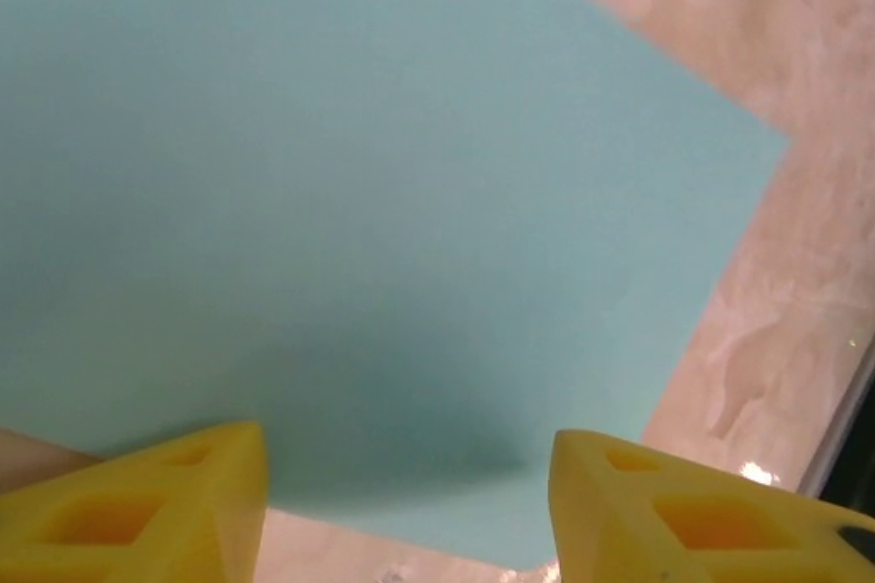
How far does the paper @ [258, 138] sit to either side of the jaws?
left by 0.8 in
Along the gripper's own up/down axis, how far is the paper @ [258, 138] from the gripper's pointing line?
up by 1.7 in
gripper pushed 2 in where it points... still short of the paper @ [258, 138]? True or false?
false
